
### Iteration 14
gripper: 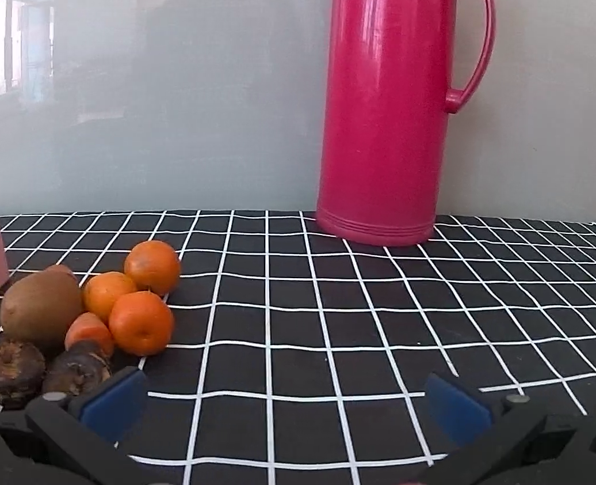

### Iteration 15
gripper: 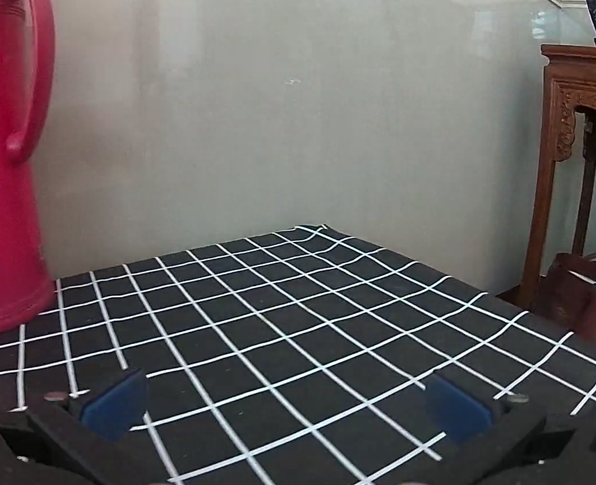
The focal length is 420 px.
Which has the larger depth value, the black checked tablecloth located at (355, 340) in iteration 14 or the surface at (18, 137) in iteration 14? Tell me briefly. Probably the surface at (18, 137) in iteration 14.
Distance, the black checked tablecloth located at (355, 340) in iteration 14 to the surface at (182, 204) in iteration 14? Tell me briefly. Just about 314 mm.
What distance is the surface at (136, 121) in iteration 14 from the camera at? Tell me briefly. Approximately 467 mm.
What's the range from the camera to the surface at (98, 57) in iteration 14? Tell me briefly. Roughly 434 mm from the viewpoint.
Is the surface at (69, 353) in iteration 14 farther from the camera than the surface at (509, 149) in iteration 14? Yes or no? no
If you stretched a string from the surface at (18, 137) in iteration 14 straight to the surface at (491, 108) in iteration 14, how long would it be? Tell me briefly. Around 610 mm.
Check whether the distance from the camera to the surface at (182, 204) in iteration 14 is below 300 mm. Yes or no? no
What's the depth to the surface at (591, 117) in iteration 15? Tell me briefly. 794 mm, roughly.
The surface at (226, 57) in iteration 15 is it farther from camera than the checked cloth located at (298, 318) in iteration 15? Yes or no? yes
